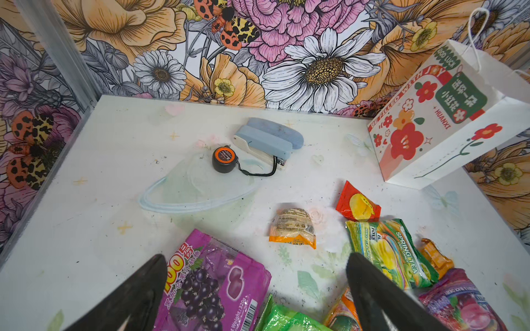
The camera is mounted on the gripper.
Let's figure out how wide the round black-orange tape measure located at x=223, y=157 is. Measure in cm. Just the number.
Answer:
5.8
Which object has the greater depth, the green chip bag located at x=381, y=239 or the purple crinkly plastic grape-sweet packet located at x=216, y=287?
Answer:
green chip bag
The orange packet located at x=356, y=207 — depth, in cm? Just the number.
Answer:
42.4
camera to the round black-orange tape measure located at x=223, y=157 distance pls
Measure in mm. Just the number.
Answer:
419
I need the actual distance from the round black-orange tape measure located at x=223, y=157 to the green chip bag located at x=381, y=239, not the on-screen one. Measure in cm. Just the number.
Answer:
37.3
